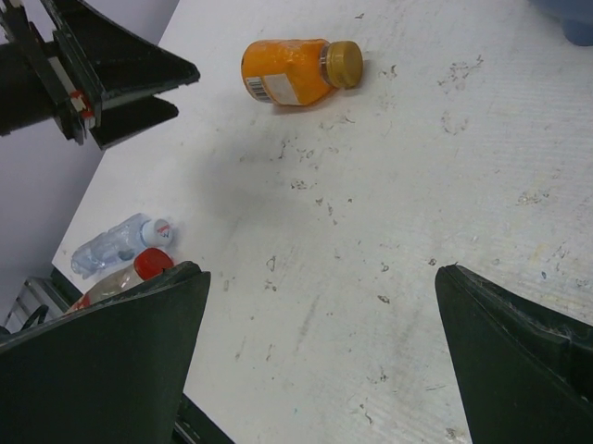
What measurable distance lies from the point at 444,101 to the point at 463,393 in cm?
25.7

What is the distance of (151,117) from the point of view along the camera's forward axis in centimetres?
39.9

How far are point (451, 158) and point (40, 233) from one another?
688 mm

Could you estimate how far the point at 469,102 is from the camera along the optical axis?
0.987 feet

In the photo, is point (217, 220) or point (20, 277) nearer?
point (217, 220)

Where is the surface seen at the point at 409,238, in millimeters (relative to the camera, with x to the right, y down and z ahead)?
(84, 12, 295)

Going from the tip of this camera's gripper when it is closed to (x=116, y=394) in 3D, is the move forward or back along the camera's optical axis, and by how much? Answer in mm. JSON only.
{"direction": "back", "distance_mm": 59}

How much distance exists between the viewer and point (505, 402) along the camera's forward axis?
90 millimetres

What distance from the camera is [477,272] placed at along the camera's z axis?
0.26 metres

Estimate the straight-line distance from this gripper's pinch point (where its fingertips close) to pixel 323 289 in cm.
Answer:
18.4

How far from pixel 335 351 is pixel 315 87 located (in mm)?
242

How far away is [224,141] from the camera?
19.39 inches

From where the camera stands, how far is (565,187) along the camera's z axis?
0.24 meters

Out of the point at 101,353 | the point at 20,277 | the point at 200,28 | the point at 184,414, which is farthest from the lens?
the point at 20,277

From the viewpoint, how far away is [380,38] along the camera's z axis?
1.263 ft

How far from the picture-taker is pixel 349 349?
0.30 metres

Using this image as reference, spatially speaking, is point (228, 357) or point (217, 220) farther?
point (217, 220)

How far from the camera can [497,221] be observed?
0.26 meters

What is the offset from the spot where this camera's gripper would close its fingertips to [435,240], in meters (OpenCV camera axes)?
(0.091, -0.005, 0.132)

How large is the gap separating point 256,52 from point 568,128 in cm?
28.5

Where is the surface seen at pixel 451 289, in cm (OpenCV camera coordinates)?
(5.1, 2.2, 12.9)

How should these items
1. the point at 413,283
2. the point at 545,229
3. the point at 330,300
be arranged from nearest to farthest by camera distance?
the point at 545,229 < the point at 413,283 < the point at 330,300

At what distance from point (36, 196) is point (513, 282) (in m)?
0.72

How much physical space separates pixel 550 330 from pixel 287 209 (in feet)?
1.03

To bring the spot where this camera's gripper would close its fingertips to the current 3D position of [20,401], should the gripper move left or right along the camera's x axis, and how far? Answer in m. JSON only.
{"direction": "left", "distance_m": 0.050}

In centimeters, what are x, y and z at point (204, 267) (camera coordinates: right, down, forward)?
(-9.7, 4.9, 43.7)

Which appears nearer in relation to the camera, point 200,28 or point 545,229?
point 545,229
